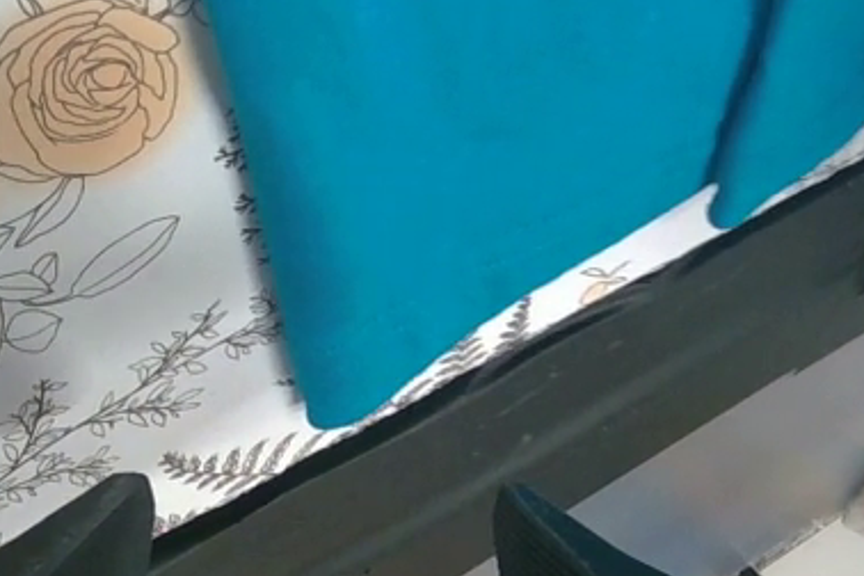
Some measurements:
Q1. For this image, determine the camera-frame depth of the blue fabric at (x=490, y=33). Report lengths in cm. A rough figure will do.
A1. The camera is 15cm from the blue fabric at (x=490, y=33).

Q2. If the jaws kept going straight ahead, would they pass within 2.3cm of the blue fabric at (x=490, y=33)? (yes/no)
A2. no

